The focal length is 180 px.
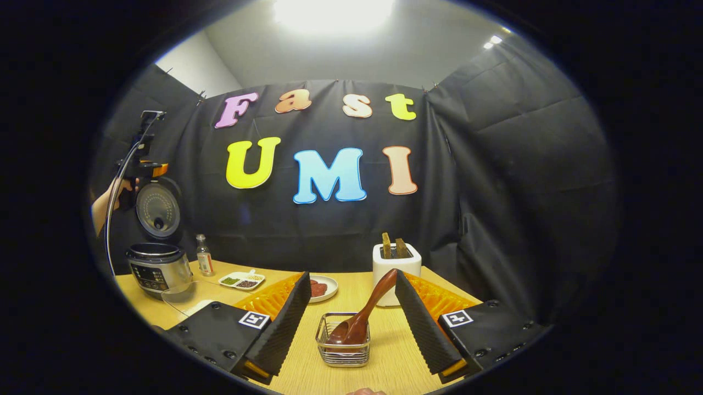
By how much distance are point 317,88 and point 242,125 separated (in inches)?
22.14

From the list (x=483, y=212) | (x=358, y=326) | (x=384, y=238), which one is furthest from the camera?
(x=483, y=212)

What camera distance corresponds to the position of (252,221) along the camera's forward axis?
76.2 cm

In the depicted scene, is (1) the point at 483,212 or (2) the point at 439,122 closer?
(1) the point at 483,212

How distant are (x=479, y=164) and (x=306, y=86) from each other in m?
1.20

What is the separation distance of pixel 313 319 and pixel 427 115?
4.333 ft

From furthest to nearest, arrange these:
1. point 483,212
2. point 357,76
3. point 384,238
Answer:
point 357,76, point 483,212, point 384,238

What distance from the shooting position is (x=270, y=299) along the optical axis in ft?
0.30

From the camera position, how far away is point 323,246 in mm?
799

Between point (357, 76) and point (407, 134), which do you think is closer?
point (407, 134)

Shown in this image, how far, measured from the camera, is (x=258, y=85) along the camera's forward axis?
0.87 m

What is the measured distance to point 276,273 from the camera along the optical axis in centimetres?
66.1

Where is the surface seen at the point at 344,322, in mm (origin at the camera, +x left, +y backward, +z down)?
(15, -227, 231)

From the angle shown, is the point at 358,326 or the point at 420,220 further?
the point at 420,220

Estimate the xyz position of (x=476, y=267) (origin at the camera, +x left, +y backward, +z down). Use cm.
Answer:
(-60.8, -65.2, 37.1)

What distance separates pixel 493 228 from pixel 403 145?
70.1cm

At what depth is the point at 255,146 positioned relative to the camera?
31.83 inches

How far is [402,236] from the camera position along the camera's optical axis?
2.798 ft

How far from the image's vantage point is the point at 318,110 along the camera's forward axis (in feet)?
2.94

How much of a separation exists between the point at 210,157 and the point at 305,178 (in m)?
0.64

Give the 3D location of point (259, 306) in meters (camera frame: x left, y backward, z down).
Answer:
(0.058, -0.078, 0.074)

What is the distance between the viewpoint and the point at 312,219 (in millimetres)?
810

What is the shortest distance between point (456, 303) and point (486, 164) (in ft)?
2.93
